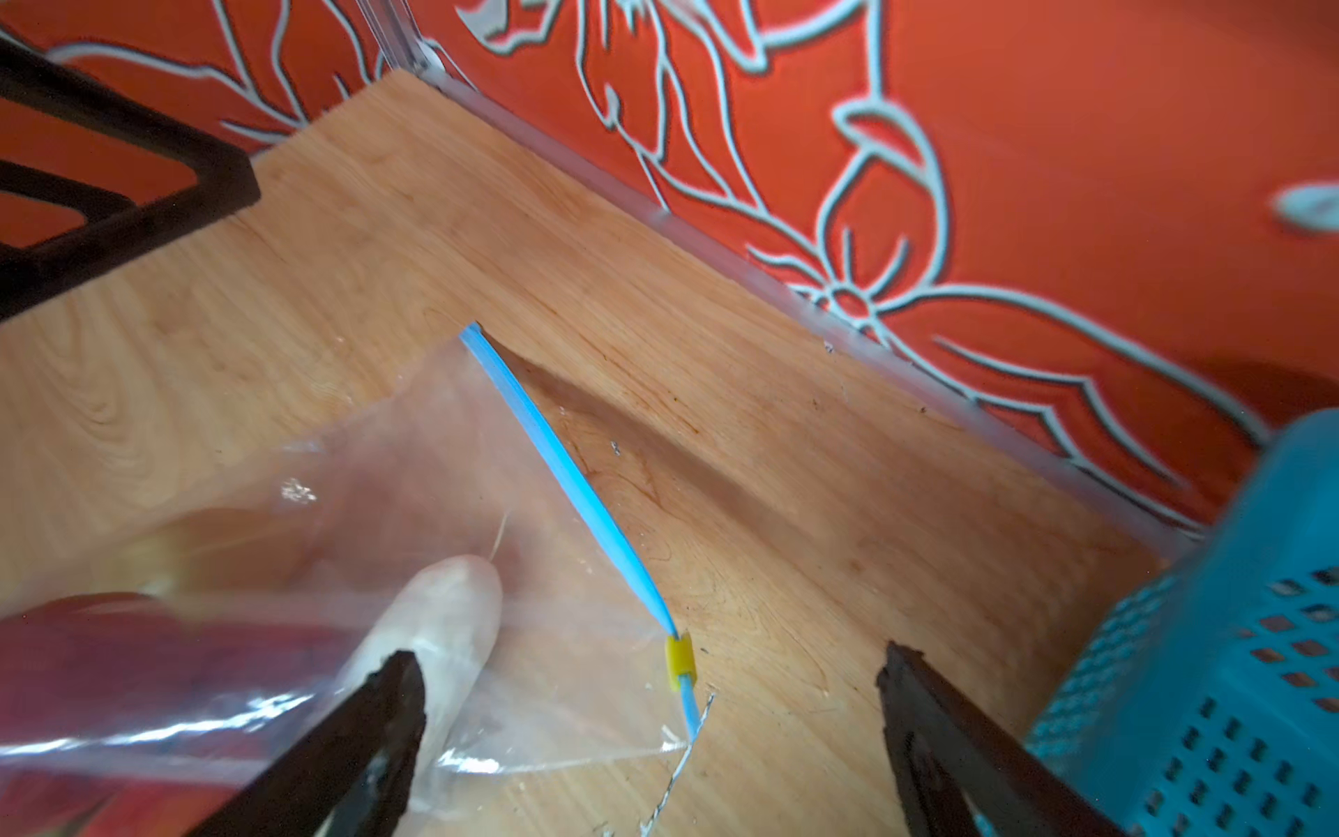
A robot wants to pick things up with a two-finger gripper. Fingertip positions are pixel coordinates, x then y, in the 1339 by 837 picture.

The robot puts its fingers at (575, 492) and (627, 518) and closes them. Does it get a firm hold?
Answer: No

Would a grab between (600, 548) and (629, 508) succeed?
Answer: Yes

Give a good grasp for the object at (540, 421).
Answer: [[573, 509], [612, 480]]

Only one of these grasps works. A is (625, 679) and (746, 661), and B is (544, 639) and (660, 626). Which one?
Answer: A

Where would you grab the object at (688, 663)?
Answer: [[649, 697], [725, 687]]

